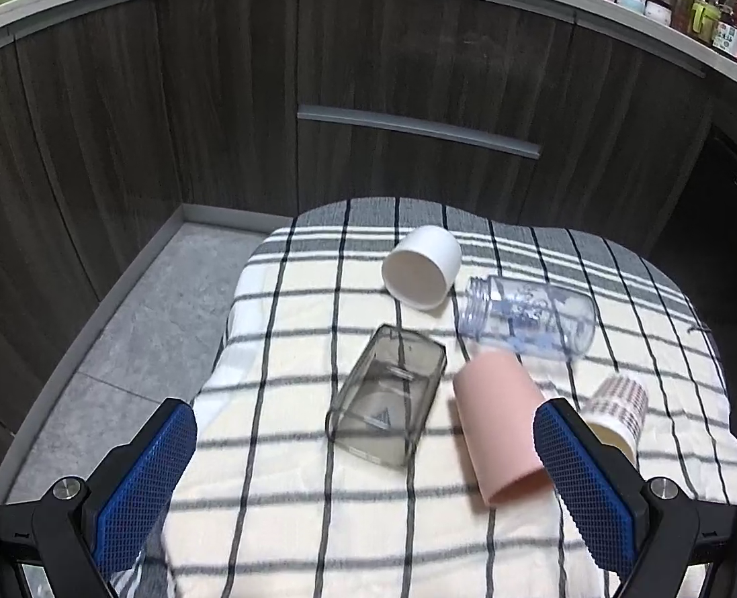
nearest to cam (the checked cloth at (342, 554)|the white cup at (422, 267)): the checked cloth
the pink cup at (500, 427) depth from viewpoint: 26.6cm
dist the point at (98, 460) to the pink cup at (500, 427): 84.7cm
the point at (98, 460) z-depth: 70.5cm
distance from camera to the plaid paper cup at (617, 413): 26.7cm
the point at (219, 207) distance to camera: 119.4cm
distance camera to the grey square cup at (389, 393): 34.4cm
